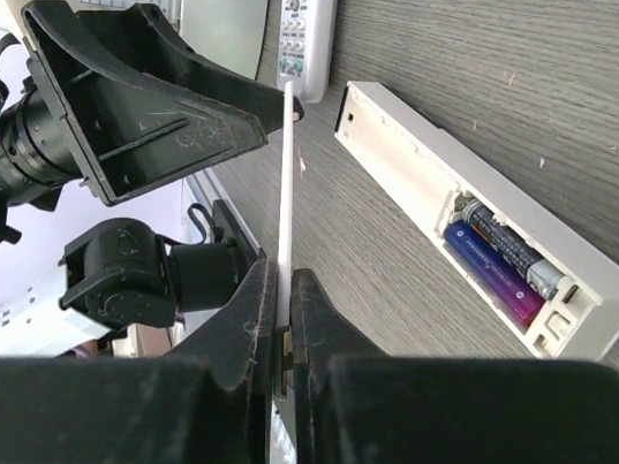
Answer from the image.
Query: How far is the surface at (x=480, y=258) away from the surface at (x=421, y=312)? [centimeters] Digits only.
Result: 7.5
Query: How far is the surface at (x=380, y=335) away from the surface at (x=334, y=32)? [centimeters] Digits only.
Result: 17.4
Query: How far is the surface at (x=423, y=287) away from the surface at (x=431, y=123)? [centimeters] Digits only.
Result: 7.4
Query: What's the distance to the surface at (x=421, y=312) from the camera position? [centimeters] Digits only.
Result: 23.3
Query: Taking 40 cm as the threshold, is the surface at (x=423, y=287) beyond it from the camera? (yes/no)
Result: No.
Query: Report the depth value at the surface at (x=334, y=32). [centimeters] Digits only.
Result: 28.8
